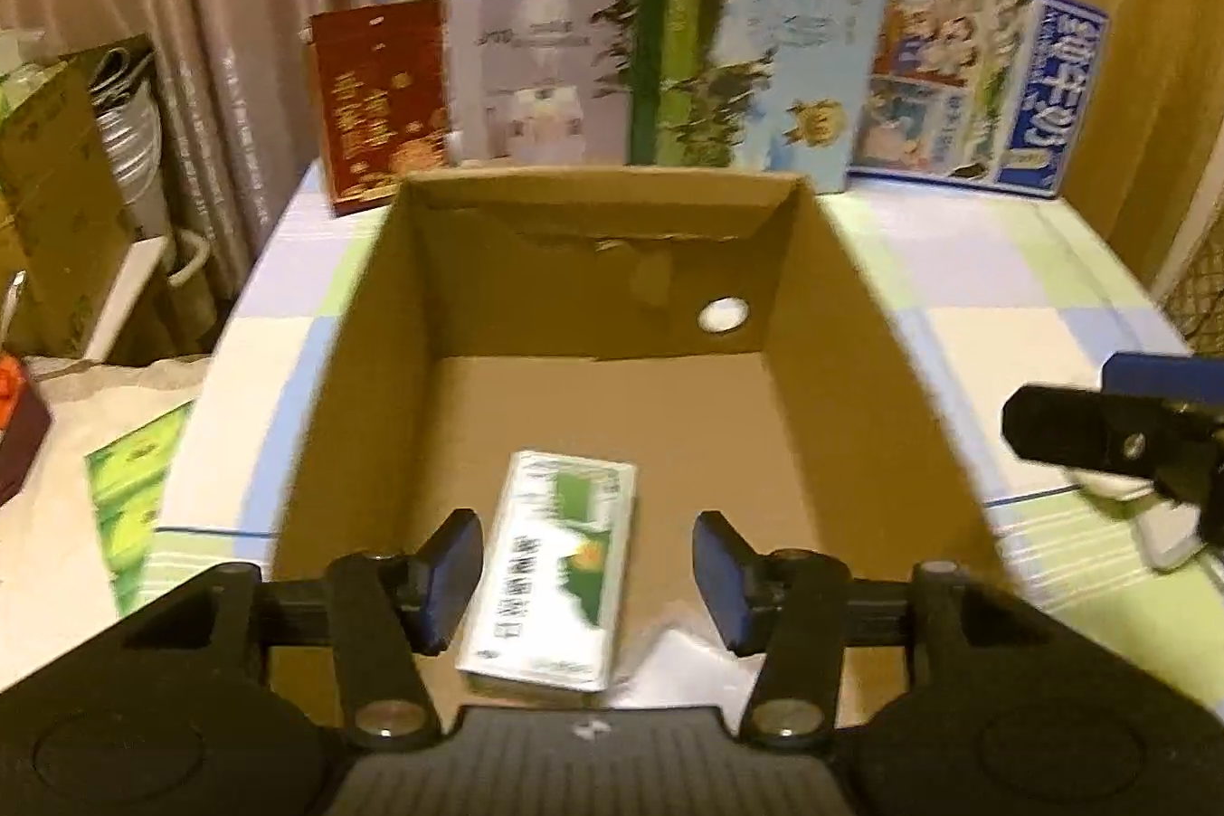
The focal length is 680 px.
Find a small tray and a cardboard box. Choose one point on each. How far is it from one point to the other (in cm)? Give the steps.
Small tray: at (27, 425), depth: about 64.8 cm
Cardboard box: at (519, 307), depth: about 38.7 cm
Gap across the image: about 70.2 cm
Depth gap = 64.8 - 38.7 = 26.1 cm
Total distance = sqrt(gap across the image^2 + depth gap^2) = sqrt(70.2^2 + 26.1^2) = 74.9 cm
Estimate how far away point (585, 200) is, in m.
0.339
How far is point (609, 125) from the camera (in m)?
0.512
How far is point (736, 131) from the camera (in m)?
0.527
